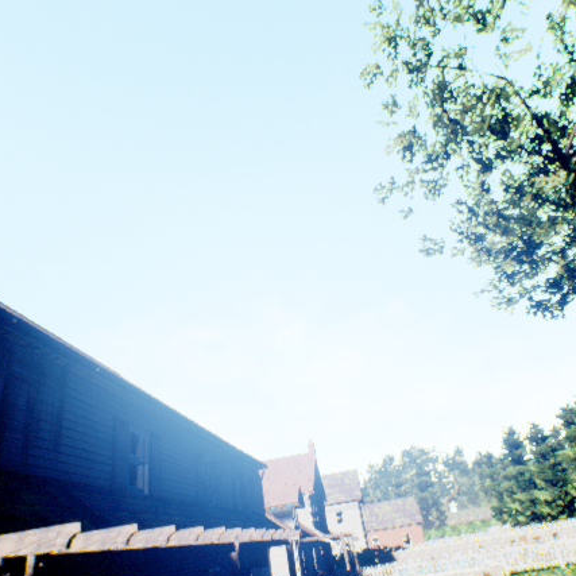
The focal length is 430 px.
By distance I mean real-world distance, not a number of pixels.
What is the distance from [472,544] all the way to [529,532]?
5678 mm

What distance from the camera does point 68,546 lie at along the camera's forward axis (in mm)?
2901

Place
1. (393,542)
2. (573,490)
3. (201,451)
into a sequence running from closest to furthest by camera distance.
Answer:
(201,451) → (573,490) → (393,542)

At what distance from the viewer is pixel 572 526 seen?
39.7 metres

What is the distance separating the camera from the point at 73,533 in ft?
9.58

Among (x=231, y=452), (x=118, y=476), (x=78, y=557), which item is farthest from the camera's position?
(x=231, y=452)

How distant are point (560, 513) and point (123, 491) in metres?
53.5

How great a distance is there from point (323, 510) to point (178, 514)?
34201 mm

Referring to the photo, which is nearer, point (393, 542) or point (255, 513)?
point (255, 513)

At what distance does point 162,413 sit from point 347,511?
47.9 m

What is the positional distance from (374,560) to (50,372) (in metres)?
48.4

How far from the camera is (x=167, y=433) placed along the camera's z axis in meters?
12.5

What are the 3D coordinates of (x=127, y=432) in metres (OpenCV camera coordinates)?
(-3.94, 3.59, 10.32)

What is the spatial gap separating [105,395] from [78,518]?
12.1 ft

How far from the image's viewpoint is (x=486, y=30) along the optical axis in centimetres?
1647

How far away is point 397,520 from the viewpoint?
67.7 m

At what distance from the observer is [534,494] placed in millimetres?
53336

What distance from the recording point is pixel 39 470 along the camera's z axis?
731cm

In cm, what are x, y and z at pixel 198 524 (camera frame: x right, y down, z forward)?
(-234, 622, 1071)

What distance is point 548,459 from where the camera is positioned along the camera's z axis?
48213mm

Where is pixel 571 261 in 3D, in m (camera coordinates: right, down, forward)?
(9.33, -0.80, 14.24)

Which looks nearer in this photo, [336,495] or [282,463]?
[282,463]

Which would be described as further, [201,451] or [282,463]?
[282,463]
